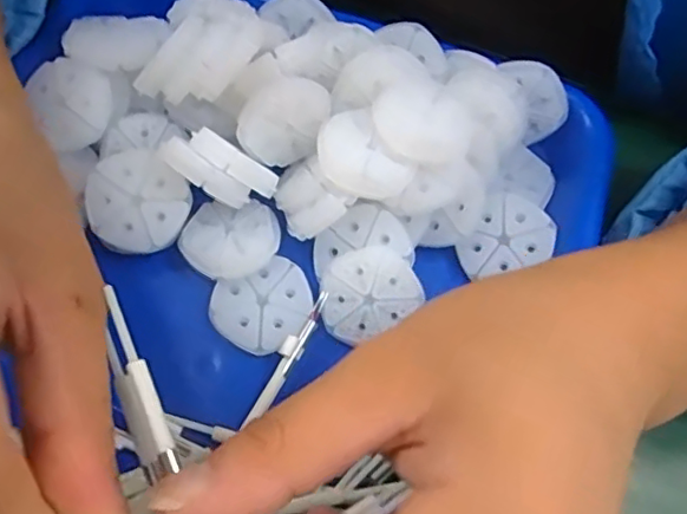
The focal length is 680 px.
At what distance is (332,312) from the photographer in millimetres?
258

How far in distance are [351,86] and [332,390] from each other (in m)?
0.15

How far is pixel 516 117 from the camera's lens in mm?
270

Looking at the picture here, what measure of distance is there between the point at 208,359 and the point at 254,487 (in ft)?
0.37

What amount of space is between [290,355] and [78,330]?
9.3cm

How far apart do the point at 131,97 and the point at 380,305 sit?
0.443 feet

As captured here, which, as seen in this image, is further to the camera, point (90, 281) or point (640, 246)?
point (640, 246)

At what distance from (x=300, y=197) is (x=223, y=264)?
0.127ft

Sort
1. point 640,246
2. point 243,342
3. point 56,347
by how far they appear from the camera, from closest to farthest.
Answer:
point 56,347, point 640,246, point 243,342

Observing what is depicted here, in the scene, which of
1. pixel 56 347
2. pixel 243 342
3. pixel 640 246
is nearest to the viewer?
pixel 56 347

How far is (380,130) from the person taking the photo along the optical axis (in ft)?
0.83

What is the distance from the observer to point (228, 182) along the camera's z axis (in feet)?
0.83

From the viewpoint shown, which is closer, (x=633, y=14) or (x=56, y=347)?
(x=56, y=347)

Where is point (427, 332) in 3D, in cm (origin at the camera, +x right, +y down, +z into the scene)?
(2.1, 1.9, 17.3)

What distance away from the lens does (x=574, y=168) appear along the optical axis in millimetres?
287

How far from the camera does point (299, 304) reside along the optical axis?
26.1cm

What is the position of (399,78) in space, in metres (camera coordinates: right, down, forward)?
(0.022, -0.069, 0.261)

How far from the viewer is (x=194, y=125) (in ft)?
0.91

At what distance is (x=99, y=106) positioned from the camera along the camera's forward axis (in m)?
0.26

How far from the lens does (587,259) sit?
0.661ft

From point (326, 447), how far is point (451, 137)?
13.9cm

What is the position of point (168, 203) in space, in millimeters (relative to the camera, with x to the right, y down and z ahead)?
(-67, -20, 257)

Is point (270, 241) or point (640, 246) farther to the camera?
point (270, 241)
